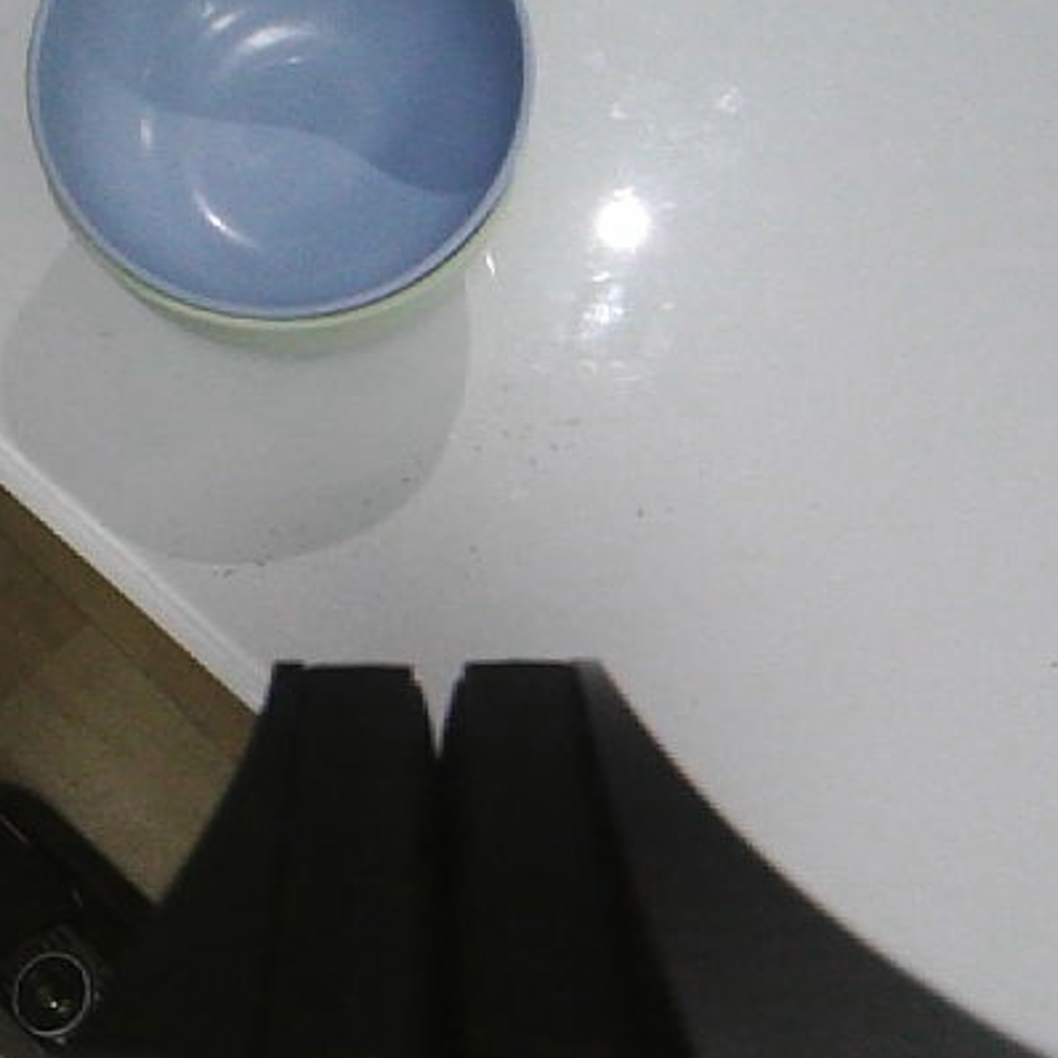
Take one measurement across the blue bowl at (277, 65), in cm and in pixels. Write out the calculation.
Physical size ≈ 13.4 cm
Edge pixels: (30, 79), (527, 79)
Size in pixels = 527 - 30 = 497 px
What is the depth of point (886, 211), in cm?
42.5
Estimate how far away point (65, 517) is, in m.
0.381
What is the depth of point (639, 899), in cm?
8.2
